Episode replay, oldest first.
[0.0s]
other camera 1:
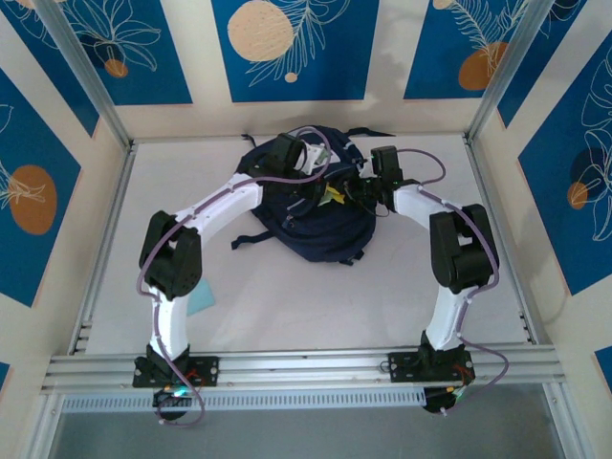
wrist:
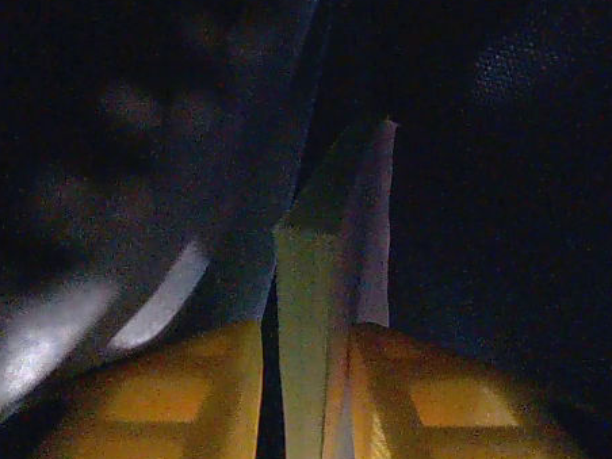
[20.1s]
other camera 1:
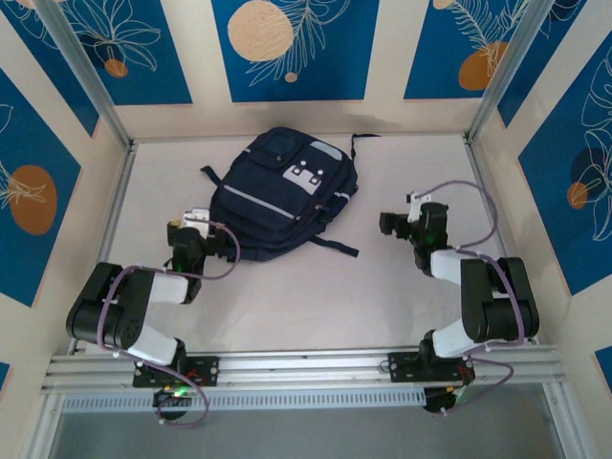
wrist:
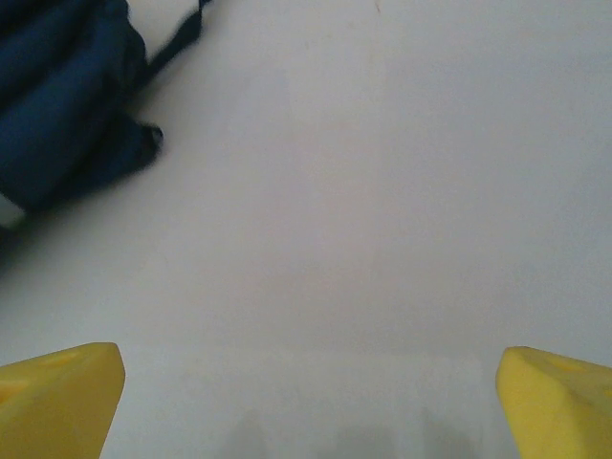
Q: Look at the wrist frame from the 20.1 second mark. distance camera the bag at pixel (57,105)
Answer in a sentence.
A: The bag at pixel (57,105) sits 7 inches from the camera.
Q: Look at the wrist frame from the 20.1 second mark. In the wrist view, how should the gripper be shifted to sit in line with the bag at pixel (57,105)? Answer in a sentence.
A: Lining the jaws up with the bag at pixel (57,105) requires a translation of 5 inches left and 2 inches up.
